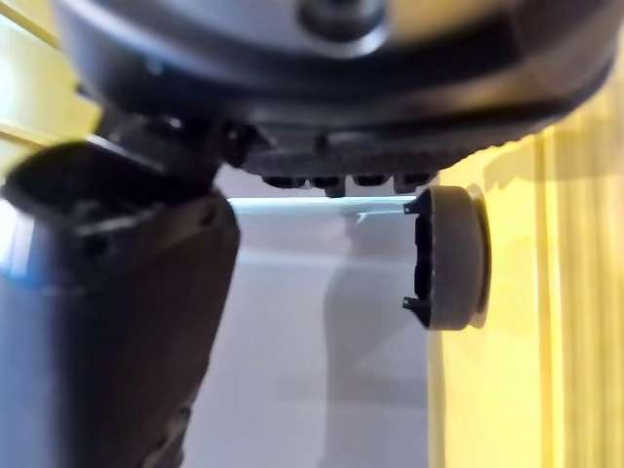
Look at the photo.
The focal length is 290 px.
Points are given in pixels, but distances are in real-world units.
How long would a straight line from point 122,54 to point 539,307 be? 8.0 inches
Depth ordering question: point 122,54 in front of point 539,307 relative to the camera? yes
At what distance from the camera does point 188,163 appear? 2.5 inches
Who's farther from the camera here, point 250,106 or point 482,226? point 482,226
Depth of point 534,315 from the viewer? 6.5 inches
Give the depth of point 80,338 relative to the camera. 1.9 inches
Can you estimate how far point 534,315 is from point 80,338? 7.9 inches
